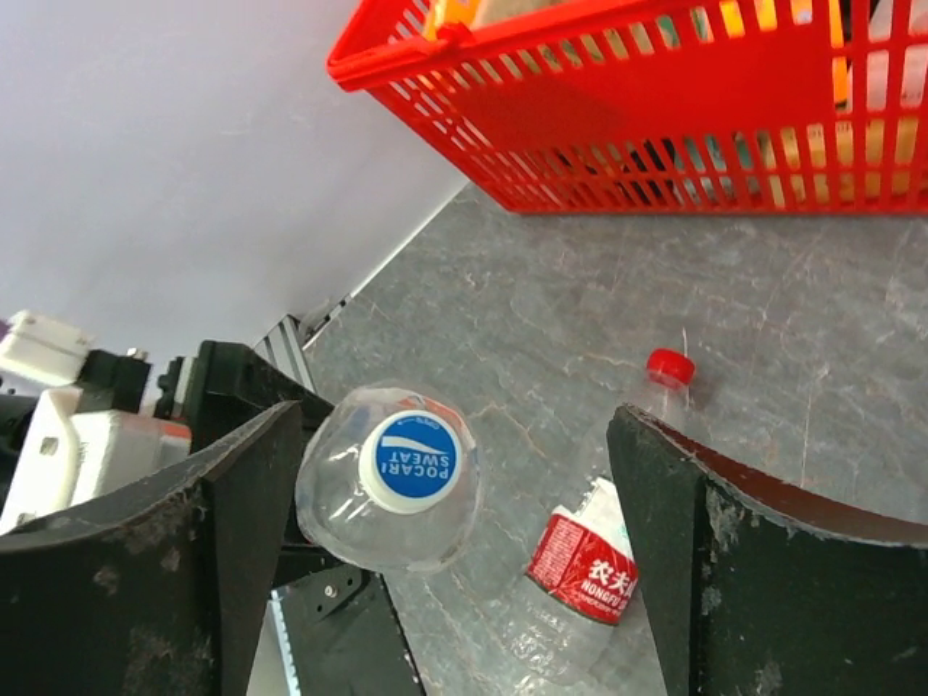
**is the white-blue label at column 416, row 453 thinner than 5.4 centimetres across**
yes

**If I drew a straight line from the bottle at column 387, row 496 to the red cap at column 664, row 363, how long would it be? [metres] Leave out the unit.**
0.278

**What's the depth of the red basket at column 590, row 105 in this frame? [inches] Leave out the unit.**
15.2

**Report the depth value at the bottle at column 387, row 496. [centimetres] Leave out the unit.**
17.0

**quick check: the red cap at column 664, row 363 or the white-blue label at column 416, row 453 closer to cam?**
white-blue label

